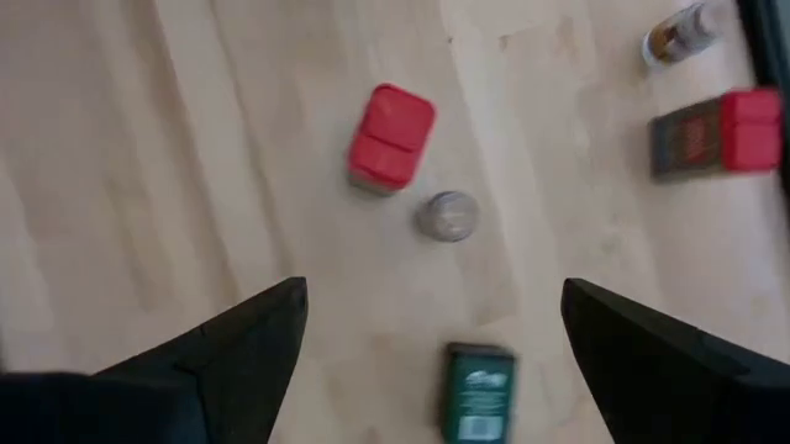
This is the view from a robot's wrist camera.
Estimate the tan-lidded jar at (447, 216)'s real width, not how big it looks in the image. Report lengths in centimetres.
3.9cm.
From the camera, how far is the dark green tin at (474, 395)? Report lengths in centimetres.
32.5cm.
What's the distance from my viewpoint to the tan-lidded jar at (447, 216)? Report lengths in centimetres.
29.7cm.
